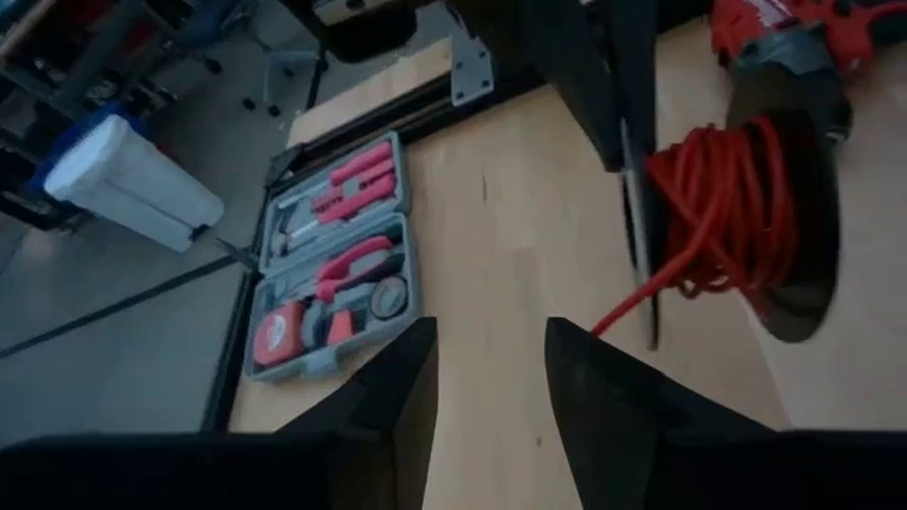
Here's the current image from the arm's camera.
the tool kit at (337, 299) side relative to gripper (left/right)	Left
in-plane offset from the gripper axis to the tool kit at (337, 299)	Left: 13 cm, then down: 13 cm
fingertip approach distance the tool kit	31 cm
